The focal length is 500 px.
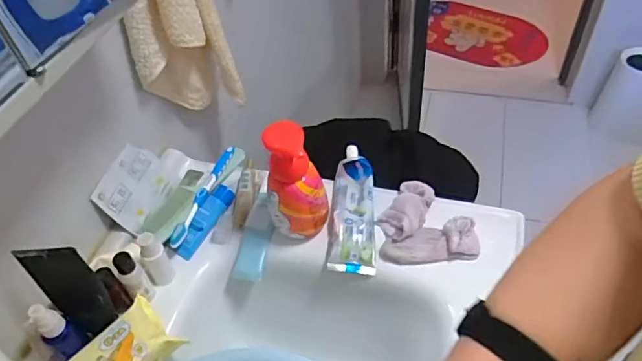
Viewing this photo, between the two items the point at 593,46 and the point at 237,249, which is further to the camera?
the point at 593,46

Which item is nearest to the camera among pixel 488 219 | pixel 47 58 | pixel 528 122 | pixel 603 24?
pixel 47 58

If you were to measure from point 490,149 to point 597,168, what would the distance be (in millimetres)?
385

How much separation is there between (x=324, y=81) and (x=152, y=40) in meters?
1.37

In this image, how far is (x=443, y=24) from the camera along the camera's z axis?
2.21 metres

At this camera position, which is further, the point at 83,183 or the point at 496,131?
the point at 496,131

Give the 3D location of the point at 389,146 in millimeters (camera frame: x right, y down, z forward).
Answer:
(166, -83, 1204)

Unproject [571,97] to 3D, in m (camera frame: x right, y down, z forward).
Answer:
(0.916, -0.304, 1.809)

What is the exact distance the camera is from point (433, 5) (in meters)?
2.28

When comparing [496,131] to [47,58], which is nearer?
[47,58]

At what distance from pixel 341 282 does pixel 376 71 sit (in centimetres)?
148.4

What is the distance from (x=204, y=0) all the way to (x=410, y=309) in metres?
0.46

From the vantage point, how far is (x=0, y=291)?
1.657 ft

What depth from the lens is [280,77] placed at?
1874mm

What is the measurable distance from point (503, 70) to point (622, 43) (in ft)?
1.42

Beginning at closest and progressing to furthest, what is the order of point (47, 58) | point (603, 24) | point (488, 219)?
point (47, 58) < point (488, 219) < point (603, 24)

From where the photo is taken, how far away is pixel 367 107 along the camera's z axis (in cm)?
209.0

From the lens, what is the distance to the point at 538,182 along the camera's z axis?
1913 mm

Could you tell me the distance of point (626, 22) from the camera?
5.275ft

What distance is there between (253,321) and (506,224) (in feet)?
1.13

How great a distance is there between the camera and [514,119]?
1.89 meters

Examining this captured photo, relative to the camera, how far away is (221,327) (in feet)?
2.07

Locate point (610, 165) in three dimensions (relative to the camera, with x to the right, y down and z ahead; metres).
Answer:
(1.075, -0.056, 1.838)
